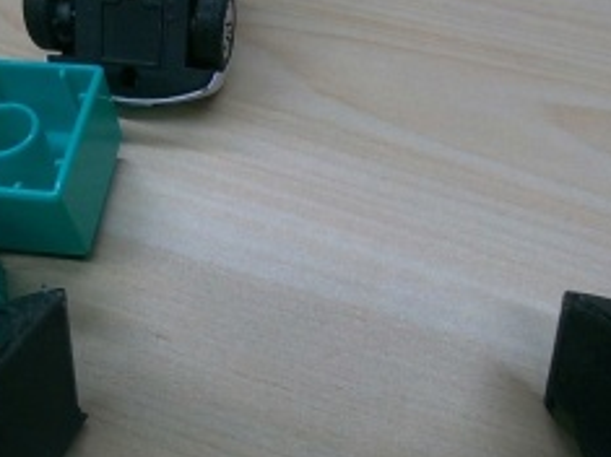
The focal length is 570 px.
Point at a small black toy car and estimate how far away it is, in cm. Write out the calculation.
Pixel: (136, 19)
Edges: (29, 37), (232, 37)
Size in the image = 232 − 29 = 203 px
Physical size ≈ 4.4 cm
Distance = focal length × physical size / size in the image = 570 × 4.4 / 203 = 12.4 cm
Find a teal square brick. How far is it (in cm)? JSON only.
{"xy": [16, 157], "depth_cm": 10.1}
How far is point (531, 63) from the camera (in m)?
0.14
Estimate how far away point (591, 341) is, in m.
0.08
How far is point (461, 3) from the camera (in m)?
0.15
